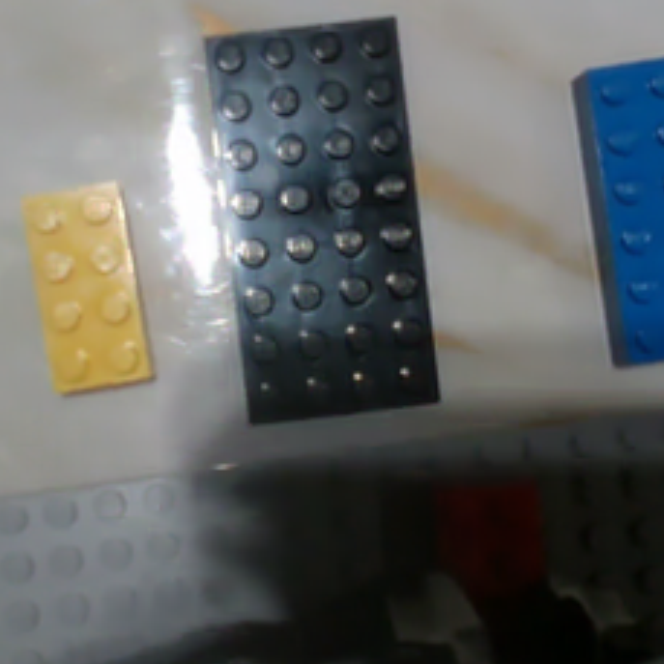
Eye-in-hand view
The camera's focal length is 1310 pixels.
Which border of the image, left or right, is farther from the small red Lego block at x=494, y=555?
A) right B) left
B)

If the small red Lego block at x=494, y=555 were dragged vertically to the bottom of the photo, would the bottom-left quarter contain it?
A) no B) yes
A)

